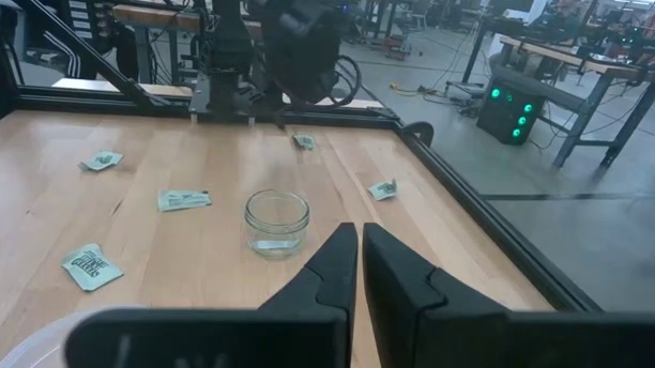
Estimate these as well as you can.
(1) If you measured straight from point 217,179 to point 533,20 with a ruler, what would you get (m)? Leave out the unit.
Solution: 4.00
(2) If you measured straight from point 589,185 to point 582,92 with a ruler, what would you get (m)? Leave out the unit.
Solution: 0.95
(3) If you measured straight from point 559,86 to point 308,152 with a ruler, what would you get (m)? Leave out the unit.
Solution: 3.74
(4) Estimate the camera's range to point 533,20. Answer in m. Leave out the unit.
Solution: 3.42
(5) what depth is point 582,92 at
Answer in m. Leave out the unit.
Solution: 3.22
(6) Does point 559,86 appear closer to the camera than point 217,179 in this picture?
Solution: no
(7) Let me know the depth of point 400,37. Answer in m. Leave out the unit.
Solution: 4.88
